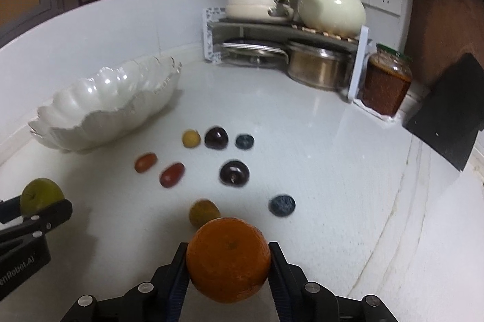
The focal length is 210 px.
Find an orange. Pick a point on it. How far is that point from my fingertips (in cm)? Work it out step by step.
Where the fingertips would meet: at (230, 248), depth ≈ 12.9 cm
Orange: at (230, 258), depth ≈ 9.1 cm
Forward = object depth − fingertip depth = 9.1 − 12.9 = -3.8 cm
Right of the fingertips ≈ 0.0 cm
Down from the fingertips ≈ -0.6 cm
Straight-line distance = √(forward² + right² + down²) = √((-3.8)² + 0.0² + (-0.6)²) = 3.8 cm
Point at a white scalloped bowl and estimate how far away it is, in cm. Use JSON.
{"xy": [64, 119], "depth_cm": 30.3}
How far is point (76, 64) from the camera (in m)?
0.322
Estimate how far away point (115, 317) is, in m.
0.060
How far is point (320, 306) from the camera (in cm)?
6.2
